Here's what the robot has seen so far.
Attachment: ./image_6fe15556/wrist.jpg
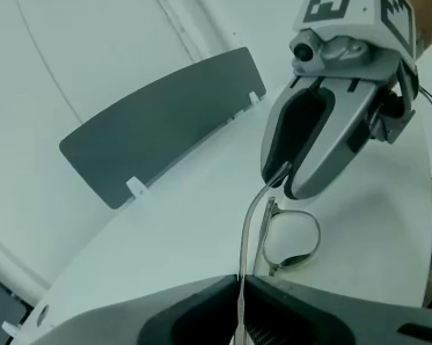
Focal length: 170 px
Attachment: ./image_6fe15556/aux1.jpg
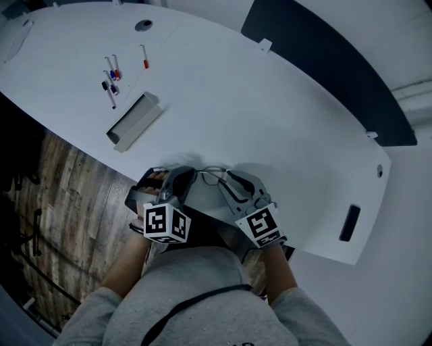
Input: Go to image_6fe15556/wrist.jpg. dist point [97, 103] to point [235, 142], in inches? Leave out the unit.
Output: 19.3
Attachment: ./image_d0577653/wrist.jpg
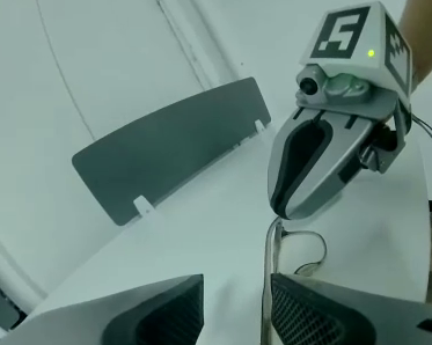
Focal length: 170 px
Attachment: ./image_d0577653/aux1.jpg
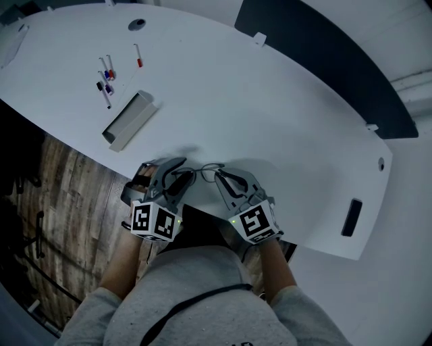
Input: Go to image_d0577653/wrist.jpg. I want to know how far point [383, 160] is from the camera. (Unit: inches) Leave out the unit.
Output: 5.4
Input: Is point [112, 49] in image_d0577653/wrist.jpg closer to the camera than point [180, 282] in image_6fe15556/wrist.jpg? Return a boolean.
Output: False
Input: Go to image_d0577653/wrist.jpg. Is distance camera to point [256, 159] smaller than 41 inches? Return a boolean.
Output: True
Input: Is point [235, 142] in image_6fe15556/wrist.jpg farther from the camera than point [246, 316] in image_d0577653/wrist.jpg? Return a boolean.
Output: True
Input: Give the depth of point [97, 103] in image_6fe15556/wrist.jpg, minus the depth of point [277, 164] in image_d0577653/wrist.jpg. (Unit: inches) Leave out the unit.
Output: 14.8
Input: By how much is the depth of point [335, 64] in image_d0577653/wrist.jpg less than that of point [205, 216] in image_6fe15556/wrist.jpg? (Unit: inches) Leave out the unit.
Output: 5.4
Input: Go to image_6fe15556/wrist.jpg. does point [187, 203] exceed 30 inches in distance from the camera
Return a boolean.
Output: False
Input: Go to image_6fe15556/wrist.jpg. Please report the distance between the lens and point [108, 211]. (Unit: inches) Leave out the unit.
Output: 22.2
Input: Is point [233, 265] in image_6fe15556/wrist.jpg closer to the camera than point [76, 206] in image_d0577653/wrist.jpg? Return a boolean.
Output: True
